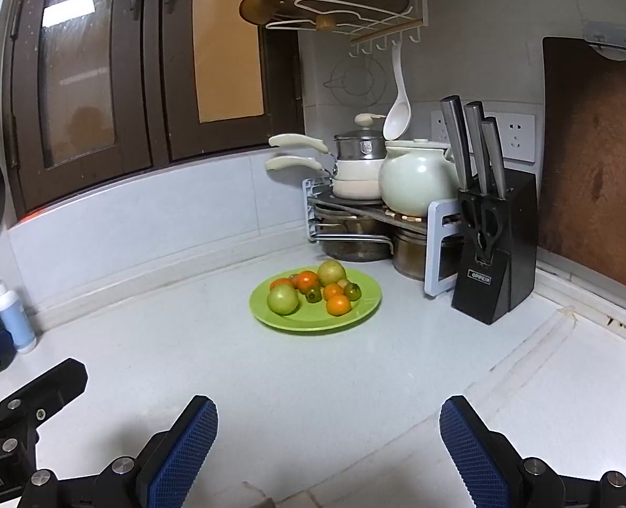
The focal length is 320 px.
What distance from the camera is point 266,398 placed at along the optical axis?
34.6 centimetres

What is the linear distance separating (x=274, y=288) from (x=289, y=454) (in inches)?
10.99

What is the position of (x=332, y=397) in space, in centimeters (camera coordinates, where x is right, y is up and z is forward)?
(2.1, -16.1, 34.0)

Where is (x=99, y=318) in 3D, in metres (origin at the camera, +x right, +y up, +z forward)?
(-0.457, -0.116, 0.571)

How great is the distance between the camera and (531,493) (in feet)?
0.164

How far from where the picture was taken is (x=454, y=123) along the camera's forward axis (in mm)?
367

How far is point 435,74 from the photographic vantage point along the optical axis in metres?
0.606

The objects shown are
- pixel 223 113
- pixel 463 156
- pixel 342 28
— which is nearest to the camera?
pixel 463 156

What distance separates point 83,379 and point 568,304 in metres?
0.663

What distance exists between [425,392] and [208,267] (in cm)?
56.0

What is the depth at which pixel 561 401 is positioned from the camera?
0.892 feet

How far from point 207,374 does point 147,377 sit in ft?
0.314

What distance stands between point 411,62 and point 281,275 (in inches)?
22.66

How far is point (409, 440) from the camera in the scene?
0.270 m

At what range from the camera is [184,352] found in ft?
1.457

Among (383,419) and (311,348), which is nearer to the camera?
(383,419)

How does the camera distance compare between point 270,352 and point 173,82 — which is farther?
point 173,82

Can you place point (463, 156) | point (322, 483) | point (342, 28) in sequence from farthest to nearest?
1. point (342, 28)
2. point (463, 156)
3. point (322, 483)

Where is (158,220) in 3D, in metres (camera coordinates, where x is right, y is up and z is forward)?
(-0.340, 0.083, 0.657)

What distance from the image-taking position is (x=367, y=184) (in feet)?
2.119

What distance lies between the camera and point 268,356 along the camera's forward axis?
422 millimetres

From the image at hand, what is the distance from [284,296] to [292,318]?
3.8cm

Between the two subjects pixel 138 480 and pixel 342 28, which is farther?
pixel 342 28
